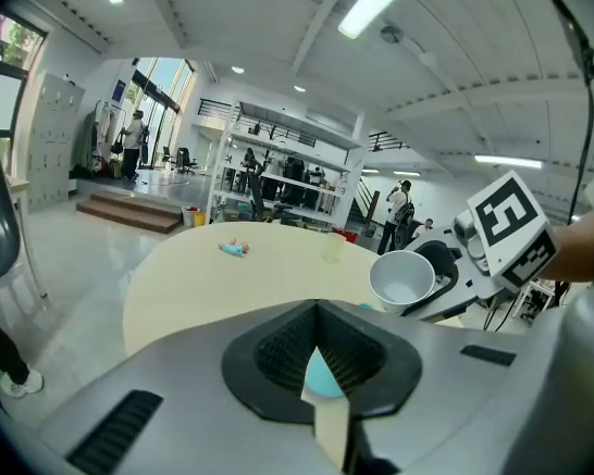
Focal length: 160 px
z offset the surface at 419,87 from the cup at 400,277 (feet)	3.9
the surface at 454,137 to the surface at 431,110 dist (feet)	4.0
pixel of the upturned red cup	Can't see any upturned red cup
